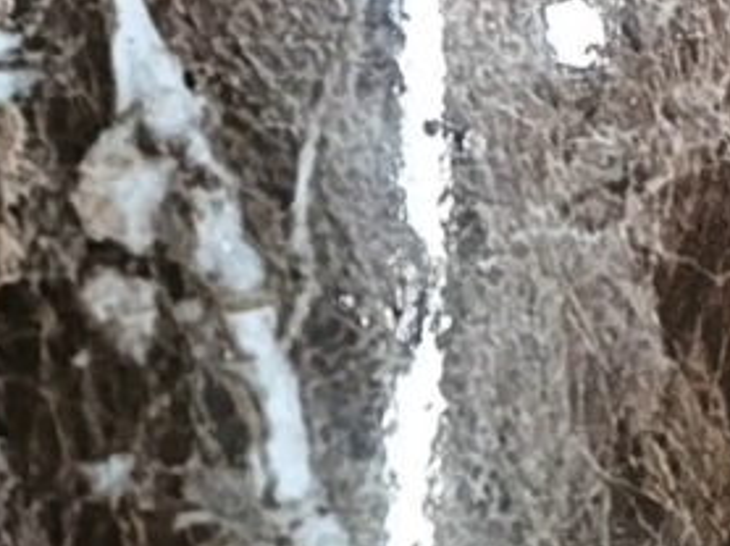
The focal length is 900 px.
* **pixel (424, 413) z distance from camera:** 112 mm
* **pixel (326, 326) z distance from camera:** 108 mm
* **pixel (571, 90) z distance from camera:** 116 mm
